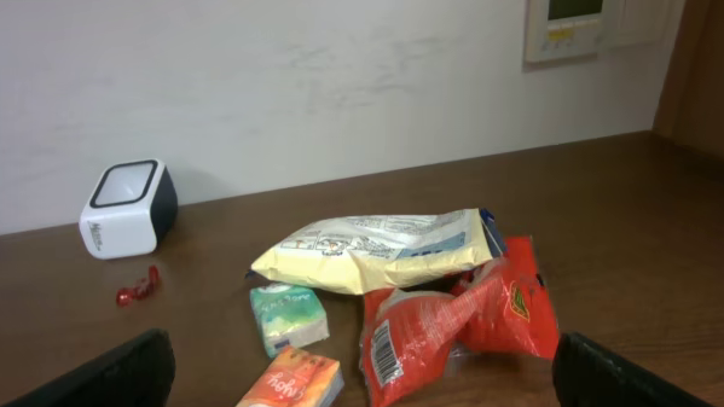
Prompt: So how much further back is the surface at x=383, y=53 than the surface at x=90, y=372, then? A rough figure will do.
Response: From the viewpoint, the surface at x=383, y=53 is farther than the surface at x=90, y=372 by approximately 20 in.

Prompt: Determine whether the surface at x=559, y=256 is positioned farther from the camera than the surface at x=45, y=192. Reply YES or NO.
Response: NO.

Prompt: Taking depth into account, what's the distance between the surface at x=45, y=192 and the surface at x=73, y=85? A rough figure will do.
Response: Measured point to point, the surface at x=45, y=192 and the surface at x=73, y=85 are 7 in apart.

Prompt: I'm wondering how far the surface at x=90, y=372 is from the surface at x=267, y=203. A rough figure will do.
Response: The straight-line distance between the surface at x=267, y=203 and the surface at x=90, y=372 is 21 in.

